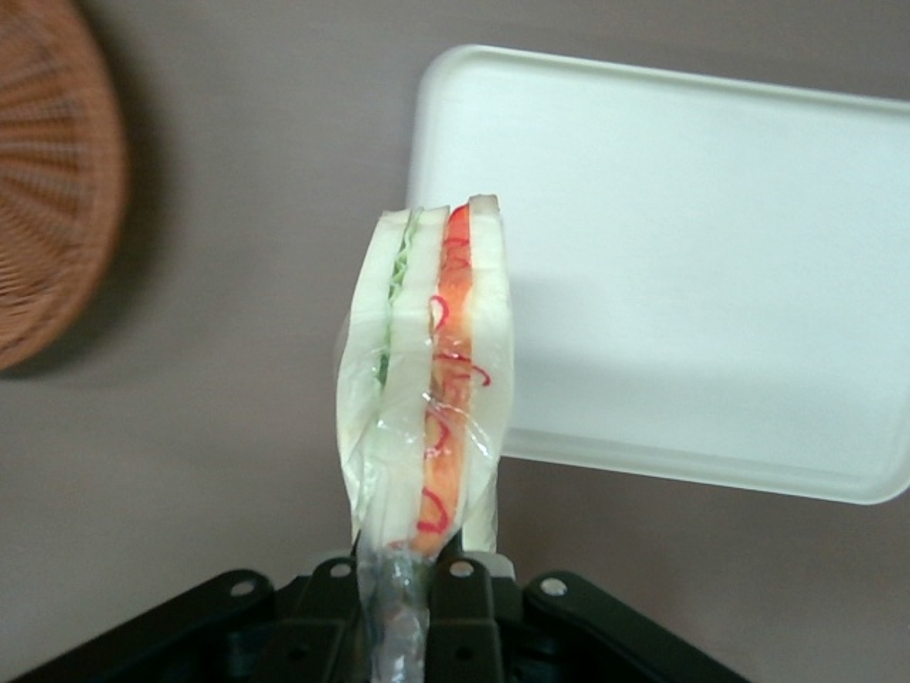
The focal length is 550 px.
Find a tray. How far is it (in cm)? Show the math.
Location: (683, 272)
Opposite edges: (639, 473), (692, 75)
Apparent span = √((692 - 639)² + (473 - 75)²) = 402 px
Real span ≈ 27.1 cm
Depth = focal length · real span / apparent span = 550 · 27.1 / 402 = 37.1 cm
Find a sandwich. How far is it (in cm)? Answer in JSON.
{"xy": [427, 392], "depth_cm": 14.4}
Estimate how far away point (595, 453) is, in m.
0.403
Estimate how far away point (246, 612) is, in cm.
10.3
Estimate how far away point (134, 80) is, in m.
0.360
